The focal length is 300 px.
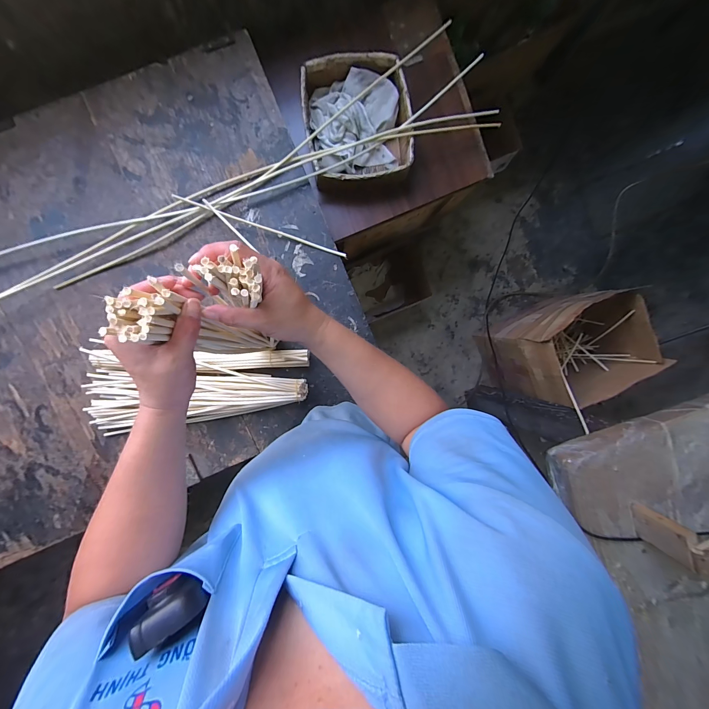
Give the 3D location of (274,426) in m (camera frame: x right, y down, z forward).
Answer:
(-0.201, 0.182, 0.765)

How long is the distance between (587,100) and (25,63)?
1.72 metres

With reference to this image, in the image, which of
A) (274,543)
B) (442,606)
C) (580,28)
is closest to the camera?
(442,606)

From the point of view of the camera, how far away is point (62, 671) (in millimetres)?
227

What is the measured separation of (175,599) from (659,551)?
0.94 m

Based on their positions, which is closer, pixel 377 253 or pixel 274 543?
pixel 274 543

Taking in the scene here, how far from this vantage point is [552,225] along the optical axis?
132.3cm

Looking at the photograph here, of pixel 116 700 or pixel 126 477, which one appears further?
pixel 126 477

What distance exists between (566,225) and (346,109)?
1270 mm

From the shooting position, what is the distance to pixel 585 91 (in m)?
1.11

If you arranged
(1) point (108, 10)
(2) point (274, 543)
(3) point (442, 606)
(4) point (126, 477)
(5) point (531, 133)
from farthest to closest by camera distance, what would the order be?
(5) point (531, 133) → (1) point (108, 10) → (4) point (126, 477) → (2) point (274, 543) → (3) point (442, 606)

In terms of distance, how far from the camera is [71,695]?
0.661 feet

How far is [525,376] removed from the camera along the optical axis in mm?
1149

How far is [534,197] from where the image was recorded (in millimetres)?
1325

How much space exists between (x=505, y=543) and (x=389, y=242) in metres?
1.15

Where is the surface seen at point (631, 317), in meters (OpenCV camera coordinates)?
(0.959, -0.127, 1.048)

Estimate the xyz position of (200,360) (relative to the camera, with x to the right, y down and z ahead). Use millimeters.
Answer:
(-354, 14, 696)

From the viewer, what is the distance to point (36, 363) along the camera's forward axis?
70.6cm

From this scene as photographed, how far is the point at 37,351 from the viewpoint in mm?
701

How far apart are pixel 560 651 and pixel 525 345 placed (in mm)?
1017

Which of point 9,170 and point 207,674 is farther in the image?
point 9,170

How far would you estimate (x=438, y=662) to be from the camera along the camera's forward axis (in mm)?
153

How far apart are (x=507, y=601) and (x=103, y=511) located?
375 mm
